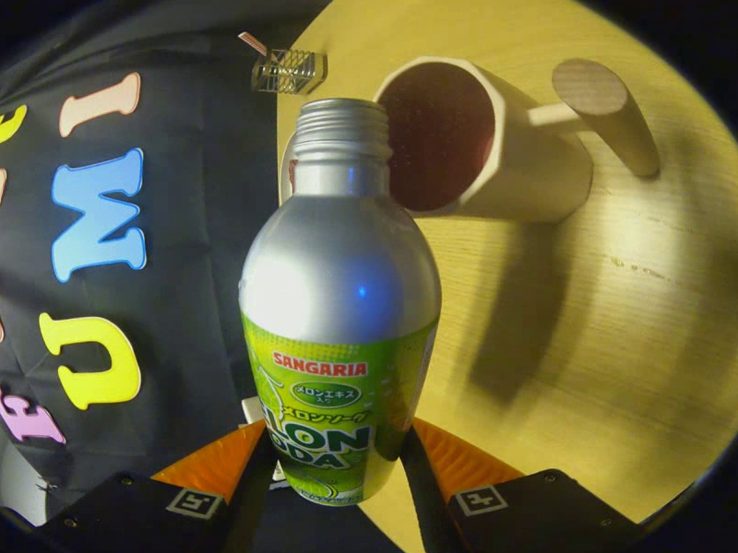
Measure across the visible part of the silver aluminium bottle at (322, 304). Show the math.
Physical size ~ 5.7 cm
Edge pixels: (243, 321), (438, 281)
Size in pixels = sqrt((438 - 243)**2 + (321 - 281)**2) = 199 px
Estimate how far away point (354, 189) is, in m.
0.076
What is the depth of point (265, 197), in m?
0.676
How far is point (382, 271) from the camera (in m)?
0.072
